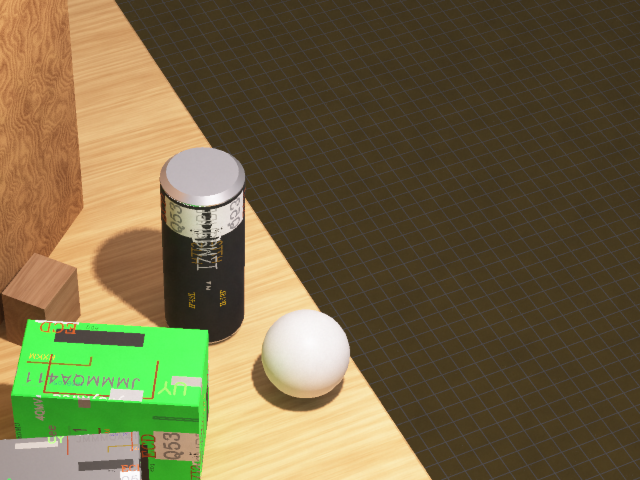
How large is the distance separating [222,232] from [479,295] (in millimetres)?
1412

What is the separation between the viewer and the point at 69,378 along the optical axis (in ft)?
3.553

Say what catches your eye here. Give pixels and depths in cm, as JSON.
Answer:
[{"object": "ball", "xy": [305, 353], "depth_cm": 113.9}, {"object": "block", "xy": [40, 295], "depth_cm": 117.2}]

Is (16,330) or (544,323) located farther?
(544,323)

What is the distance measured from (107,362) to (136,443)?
6.98 inches

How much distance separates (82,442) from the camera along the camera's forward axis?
3.021 feet

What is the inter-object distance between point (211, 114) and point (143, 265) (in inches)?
60.03

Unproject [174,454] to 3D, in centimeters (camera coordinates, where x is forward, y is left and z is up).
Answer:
(110.5, 8.8, -13.0)

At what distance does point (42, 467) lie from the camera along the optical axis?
0.909m

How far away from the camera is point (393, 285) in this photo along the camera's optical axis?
252.5cm

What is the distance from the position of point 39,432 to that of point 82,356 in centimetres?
5.3

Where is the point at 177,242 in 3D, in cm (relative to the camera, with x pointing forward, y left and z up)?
(114.3, 8.9, -0.2)

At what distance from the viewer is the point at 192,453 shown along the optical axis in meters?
1.103

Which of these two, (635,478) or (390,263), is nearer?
(635,478)

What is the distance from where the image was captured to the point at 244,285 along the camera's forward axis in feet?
3.944

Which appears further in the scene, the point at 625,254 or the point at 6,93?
the point at 625,254

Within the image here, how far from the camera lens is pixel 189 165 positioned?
3.719 ft

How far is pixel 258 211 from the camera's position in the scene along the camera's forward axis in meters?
2.620
